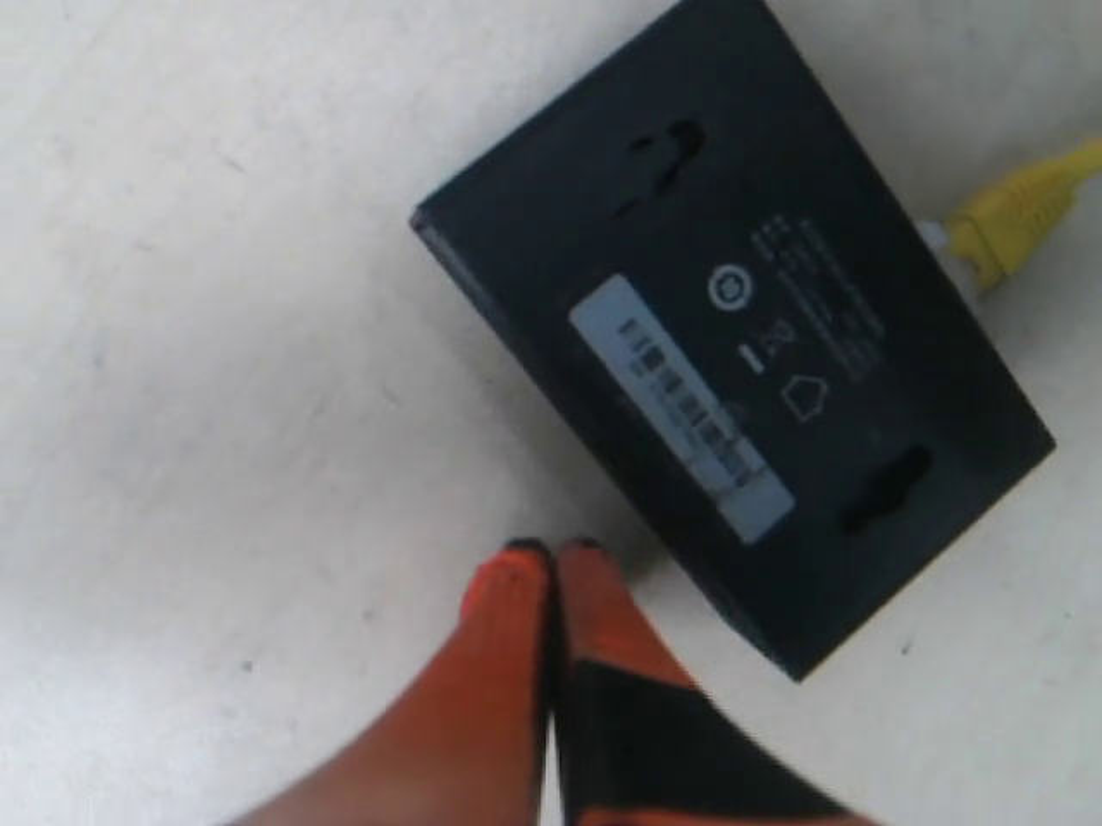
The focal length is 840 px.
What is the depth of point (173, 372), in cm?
11.3
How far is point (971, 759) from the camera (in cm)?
14.5
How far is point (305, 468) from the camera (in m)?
0.118
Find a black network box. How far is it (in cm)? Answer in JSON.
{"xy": [682, 245], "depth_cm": 10.2}
